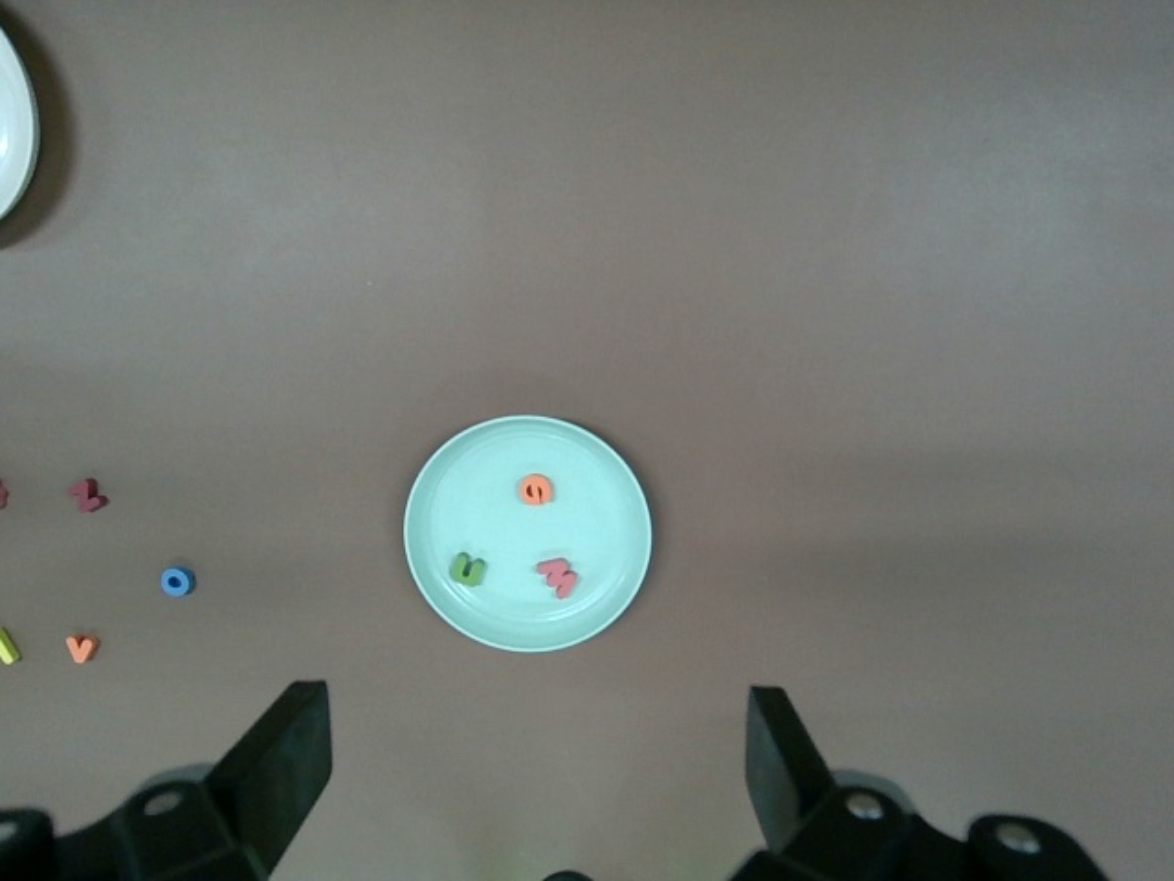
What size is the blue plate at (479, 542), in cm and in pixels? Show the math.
Physical size: about 19.8 cm
Edge pixels: (404, 533), (650, 533)
Apparent size = 650 - 404 = 246 px
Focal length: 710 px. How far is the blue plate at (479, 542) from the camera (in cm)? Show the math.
Distance = focal length * physical size / apparent size = 710 * 19.8 / 246 = 57.1 cm
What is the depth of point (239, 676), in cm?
63.2
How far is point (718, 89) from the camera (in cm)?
51.9
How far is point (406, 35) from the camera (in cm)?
52.0
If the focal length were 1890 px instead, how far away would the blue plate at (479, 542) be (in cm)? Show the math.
Distance = focal length * physical size / apparent size = 1890 * 19.8 / 246 = 152.1 cm
